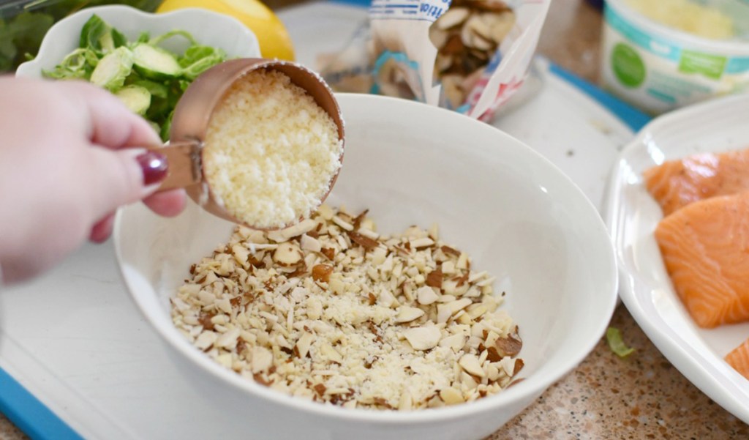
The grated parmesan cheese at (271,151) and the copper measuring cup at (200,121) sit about 4 cm from each other.
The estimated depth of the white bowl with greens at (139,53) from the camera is 53 cm.
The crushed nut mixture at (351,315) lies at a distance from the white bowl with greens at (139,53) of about 18 cm.
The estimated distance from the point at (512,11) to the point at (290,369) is 25 cm.
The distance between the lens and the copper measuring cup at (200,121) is 42 cm.
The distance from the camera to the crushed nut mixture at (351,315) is 47 cm.
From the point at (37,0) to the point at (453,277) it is 26 cm.
